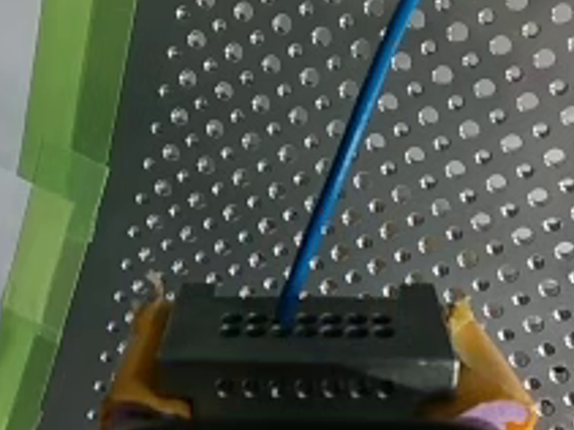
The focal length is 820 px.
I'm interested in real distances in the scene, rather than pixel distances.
A straight line from point x=414, y=167 to point x=112, y=85 would be 16 cm long.
Of point x=85, y=428 and point x=322, y=170, the camera is farther from point x=85, y=428.
The z-distance from the camera to point x=414, y=167 is 39 cm.
